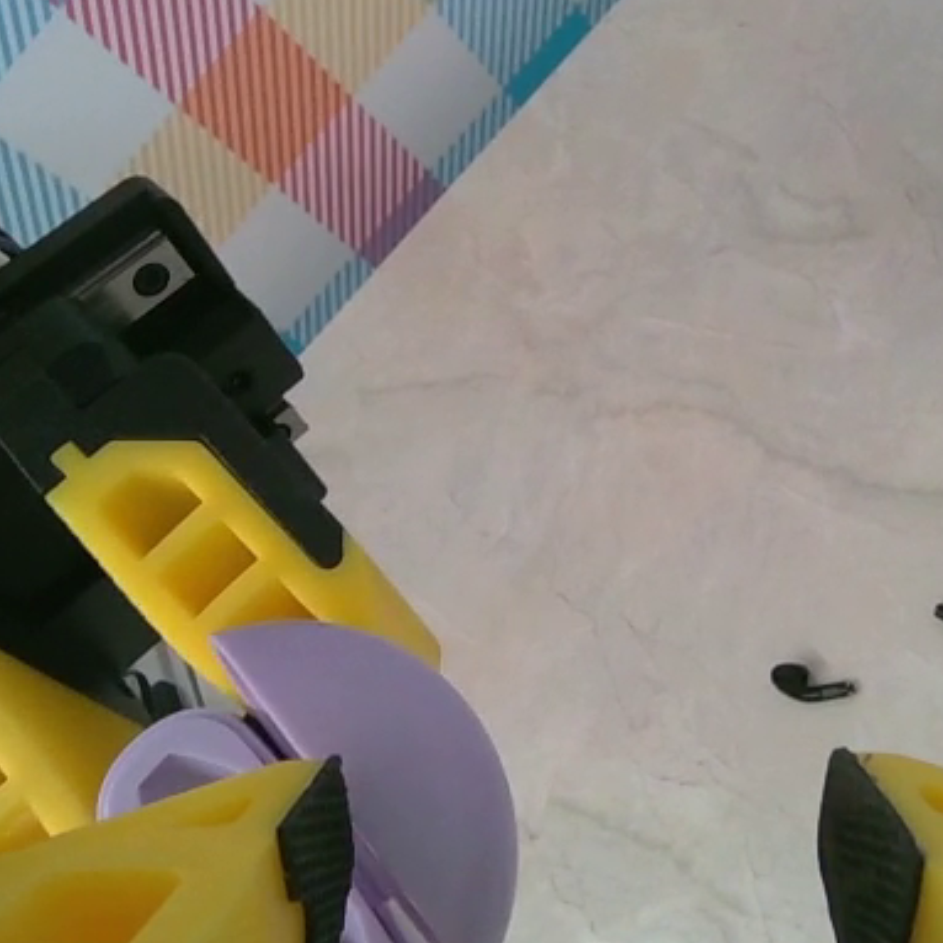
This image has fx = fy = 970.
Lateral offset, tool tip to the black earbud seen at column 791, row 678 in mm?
87 millimetres to the right.
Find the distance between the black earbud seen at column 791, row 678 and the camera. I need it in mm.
391 millimetres.
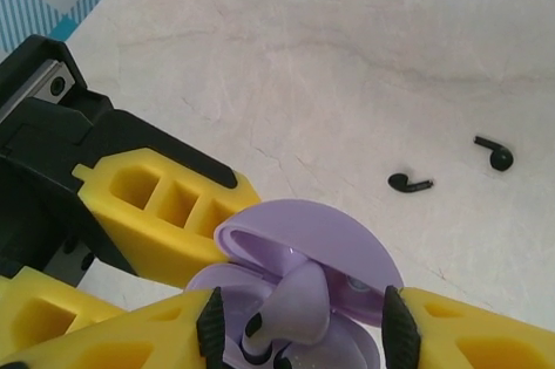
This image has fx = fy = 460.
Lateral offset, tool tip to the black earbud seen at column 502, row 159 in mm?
144 millimetres to the right.
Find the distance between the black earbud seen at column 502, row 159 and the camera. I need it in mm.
323 millimetres.
